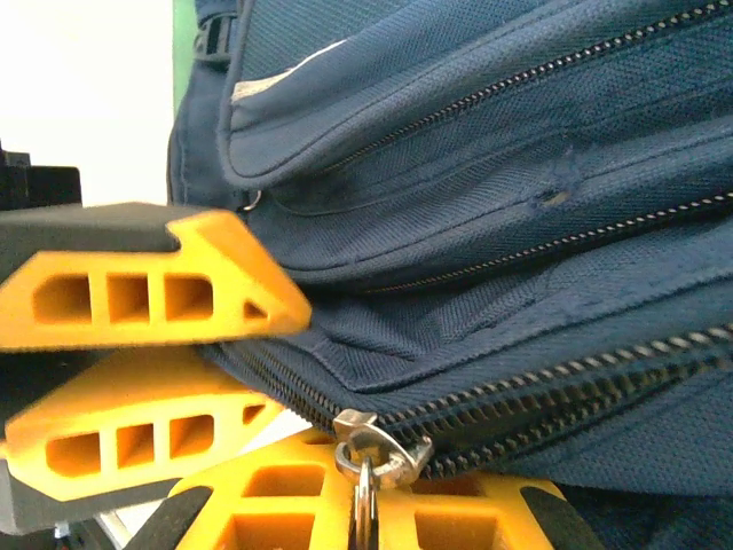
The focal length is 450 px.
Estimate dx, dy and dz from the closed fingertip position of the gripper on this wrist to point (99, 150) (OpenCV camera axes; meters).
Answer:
(-0.303, -0.174, 0.402)

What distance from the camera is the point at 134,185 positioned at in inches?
17.08

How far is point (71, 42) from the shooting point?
58.9 cm

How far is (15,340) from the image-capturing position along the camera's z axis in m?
0.07

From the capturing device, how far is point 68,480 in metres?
0.09

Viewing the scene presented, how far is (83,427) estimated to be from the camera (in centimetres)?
8.1

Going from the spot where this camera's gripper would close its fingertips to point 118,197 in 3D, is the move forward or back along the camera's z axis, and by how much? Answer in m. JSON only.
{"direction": "forward", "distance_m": 0.357}

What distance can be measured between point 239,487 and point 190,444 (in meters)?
0.04

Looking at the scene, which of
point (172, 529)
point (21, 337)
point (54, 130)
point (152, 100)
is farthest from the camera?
point (54, 130)

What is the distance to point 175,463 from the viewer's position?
9.1 cm

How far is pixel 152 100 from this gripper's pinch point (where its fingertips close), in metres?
0.45

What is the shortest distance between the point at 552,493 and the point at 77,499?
0.09m

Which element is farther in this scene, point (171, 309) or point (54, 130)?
point (54, 130)

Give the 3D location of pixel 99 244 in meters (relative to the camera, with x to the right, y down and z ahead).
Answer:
(-0.048, -0.005, 0.078)

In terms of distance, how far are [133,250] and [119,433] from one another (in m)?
0.04

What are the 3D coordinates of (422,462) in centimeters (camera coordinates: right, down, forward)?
(0.8, 2.9, 6.8)

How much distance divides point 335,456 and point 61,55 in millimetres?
753

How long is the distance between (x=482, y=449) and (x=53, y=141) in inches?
28.06

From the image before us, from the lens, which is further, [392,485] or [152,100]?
[152,100]

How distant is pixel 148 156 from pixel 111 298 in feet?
1.30

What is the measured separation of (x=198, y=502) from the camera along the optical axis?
60 mm

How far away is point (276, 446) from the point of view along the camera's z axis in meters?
0.08

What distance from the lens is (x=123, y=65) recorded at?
48.1 cm

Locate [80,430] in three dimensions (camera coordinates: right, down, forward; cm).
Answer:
(-5.3, 2.9, 8.1)

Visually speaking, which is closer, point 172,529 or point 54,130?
point 172,529

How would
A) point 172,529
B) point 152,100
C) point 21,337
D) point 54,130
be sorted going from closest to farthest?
1. point 172,529
2. point 21,337
3. point 152,100
4. point 54,130
